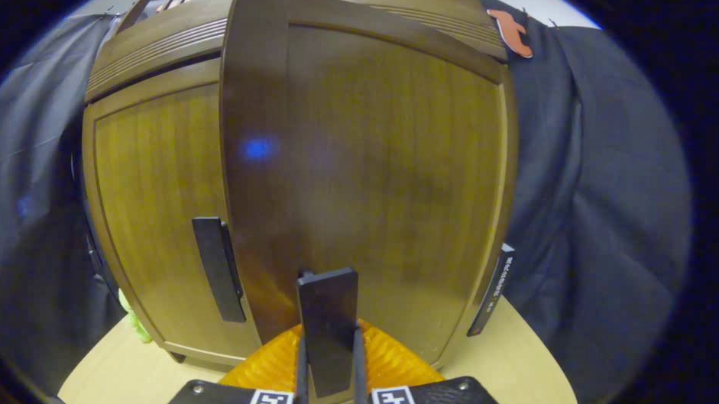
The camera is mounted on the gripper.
Q1. What depth would a depth sensor at the camera report for point (361, 68)?
A1. around 0.118 meters

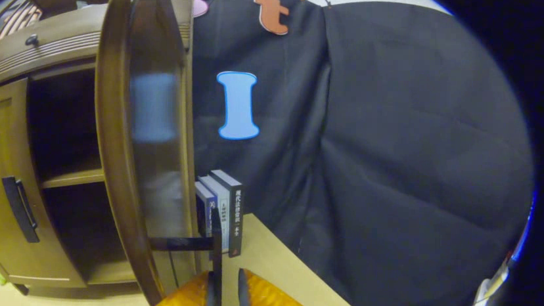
Q2. What depth would a depth sensor at the camera report for point (305, 174)?
A2. around 1.076 meters

